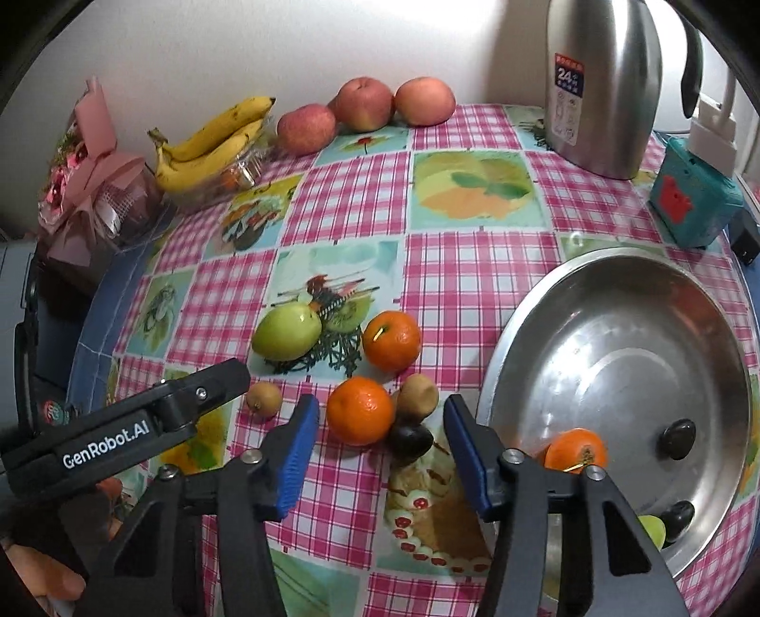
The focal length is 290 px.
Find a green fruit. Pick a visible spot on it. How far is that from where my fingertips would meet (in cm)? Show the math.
Where the fingertips would meet: at (381, 406), depth ≈ 12.9 cm
Green fruit: at (289, 331), depth ≈ 18.5 cm
Ahead = object depth − fingertip depth = 18.5 − 12.9 = 5.6 cm
Right of the fingertips ≈ -6.0 cm
Down from the fingertips ≈ -3.3 cm
Straight-line distance = √(ahead² + right² + down²) = √(5.6² + (-6.0)² + (-3.3)²) = 8.8 cm
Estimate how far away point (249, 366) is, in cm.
22.2
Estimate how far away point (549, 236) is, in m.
0.195
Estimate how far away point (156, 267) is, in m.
0.339
